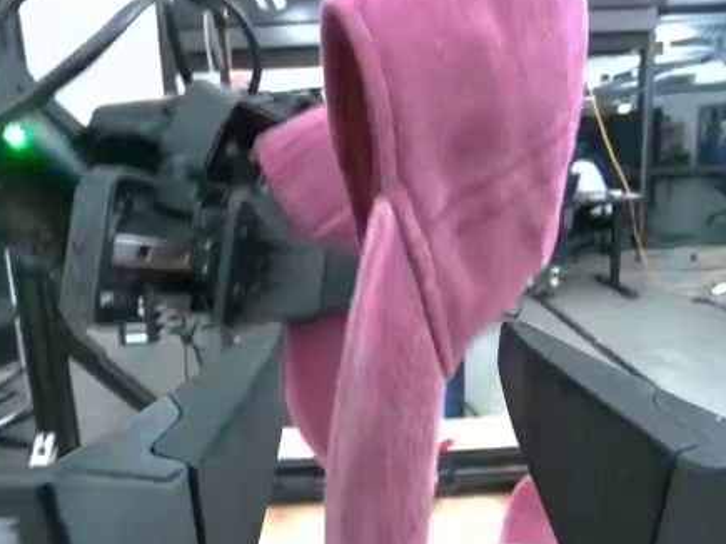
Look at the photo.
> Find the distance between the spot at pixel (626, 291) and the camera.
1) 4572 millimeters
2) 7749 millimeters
1) 4572 millimeters
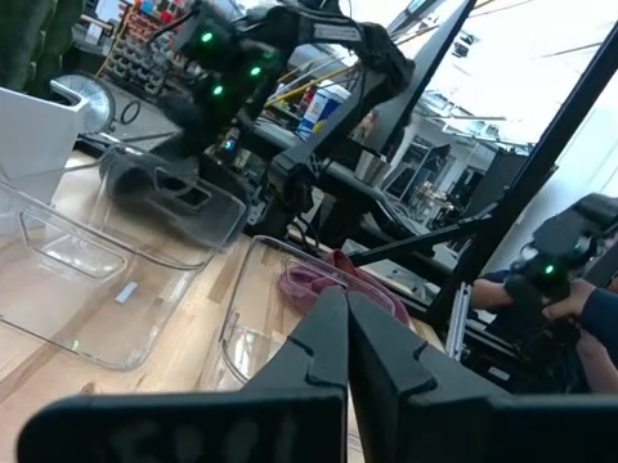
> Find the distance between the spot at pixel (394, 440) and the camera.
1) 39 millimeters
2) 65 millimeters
2) 65 millimeters
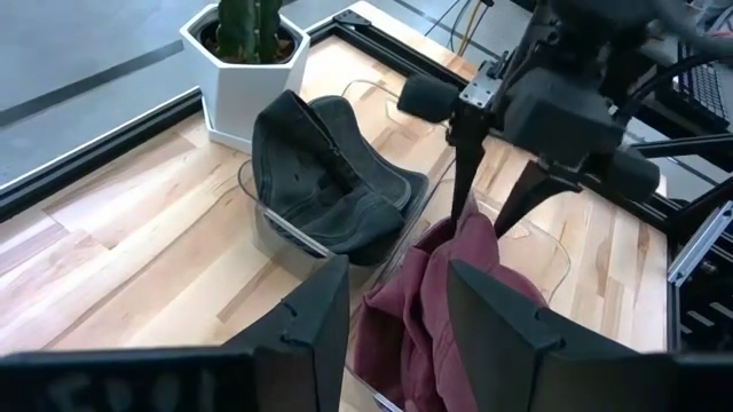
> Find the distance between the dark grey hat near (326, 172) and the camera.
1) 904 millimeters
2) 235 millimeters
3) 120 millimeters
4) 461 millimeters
4) 461 millimeters
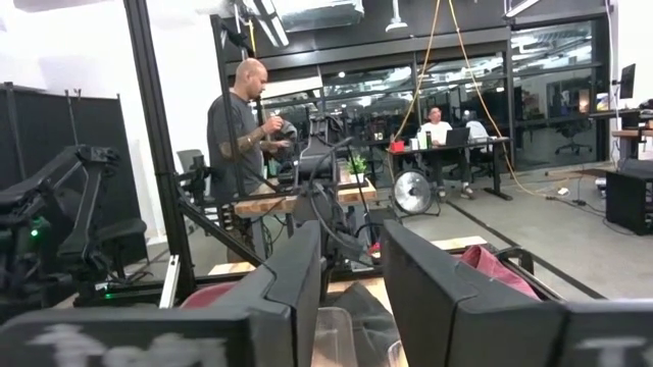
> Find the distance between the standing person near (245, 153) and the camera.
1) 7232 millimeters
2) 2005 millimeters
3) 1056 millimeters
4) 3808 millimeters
2) 2005 millimeters
